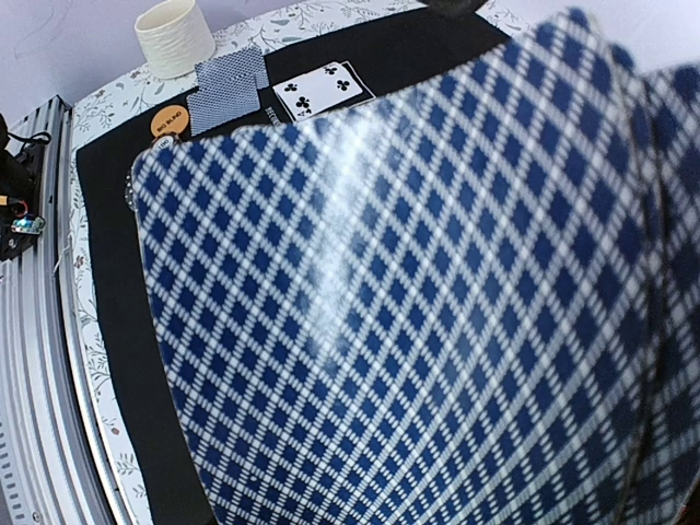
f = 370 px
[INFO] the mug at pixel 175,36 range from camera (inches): 14.8
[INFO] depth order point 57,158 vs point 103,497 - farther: point 57,158
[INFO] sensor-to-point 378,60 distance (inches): 16.1
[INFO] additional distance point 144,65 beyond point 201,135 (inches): 3.3
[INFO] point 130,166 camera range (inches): 14.1
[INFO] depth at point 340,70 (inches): 15.7
